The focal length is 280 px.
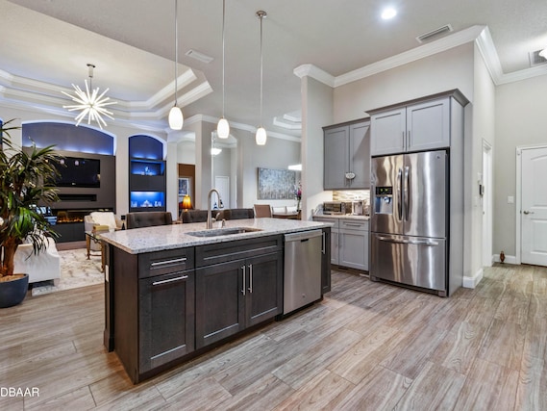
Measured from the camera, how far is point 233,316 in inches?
90.8

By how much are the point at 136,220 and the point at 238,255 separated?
1465 mm

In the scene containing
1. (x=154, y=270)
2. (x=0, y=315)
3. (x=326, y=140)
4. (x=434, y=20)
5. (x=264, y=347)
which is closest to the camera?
(x=154, y=270)

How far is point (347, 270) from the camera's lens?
4.65 metres

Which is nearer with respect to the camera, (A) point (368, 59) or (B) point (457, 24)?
(B) point (457, 24)

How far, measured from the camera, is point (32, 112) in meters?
6.26

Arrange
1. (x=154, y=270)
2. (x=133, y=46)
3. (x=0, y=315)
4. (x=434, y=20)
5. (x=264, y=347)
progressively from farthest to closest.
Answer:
(x=133, y=46), (x=434, y=20), (x=0, y=315), (x=264, y=347), (x=154, y=270)

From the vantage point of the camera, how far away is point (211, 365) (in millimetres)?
2055

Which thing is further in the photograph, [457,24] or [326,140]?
[326,140]

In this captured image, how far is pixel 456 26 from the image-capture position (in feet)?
11.6

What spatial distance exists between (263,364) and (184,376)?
568 mm

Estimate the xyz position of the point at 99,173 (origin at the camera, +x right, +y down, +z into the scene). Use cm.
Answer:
(-450, -82, 713)

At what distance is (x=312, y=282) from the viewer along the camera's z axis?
3062 mm

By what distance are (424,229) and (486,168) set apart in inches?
88.2

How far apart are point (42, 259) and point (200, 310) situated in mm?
2997

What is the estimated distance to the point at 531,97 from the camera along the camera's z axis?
478 centimetres

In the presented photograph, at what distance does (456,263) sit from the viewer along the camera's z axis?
3.62 meters

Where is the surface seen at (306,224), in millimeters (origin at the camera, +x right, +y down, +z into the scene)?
(364, 216, 3141)

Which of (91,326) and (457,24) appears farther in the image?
(457,24)

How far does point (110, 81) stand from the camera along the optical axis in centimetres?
563

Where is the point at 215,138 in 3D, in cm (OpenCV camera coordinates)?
(-194, -225, 930)

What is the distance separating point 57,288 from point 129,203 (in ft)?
14.0

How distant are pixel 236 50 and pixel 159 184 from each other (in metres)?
5.27
